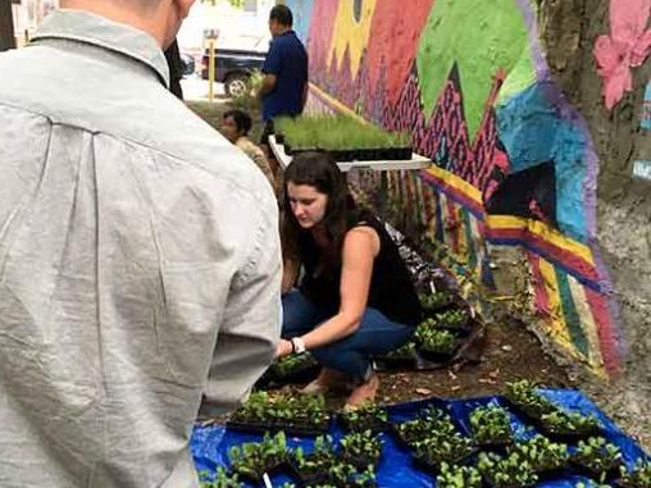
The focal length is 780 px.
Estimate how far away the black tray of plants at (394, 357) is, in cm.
390.8
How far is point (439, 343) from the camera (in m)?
3.96
